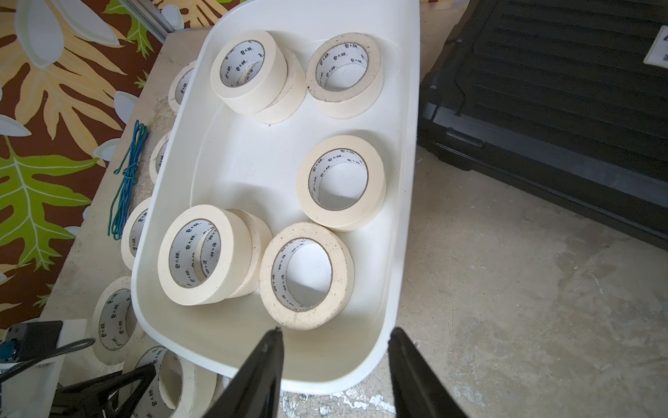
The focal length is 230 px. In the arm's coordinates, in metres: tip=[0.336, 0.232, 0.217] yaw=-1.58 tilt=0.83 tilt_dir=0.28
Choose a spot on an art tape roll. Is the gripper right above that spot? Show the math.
Art tape roll: pixel (344, 70)
Spot straight below the gripper: (381, 311)
Gap right in the image ≈ -0.041 m
Gap up in the image ≈ 0.341 m
Image right, in the arm's axes = (cos(yaw), sin(yaw)) = (cos(-1.58), sin(-1.58)) = (-0.009, -1.000)
Image up, in the arm's axes = (-sin(yaw), cos(yaw)) = (1.000, -0.009)
Move = gap right × image right + gap up × image up = -0.041 × (-0.009, -1.000) + 0.341 × (1.000, -0.009) = (0.341, 0.038) m
New position = tip + move = (0.336, 0.232) + (0.341, 0.038) = (0.677, 0.270) m
Length of the move = √(0.341² + 0.038²) = 0.343 m
Lined up (within 0.02 m)? 0.343 ≥ 0.02, so no
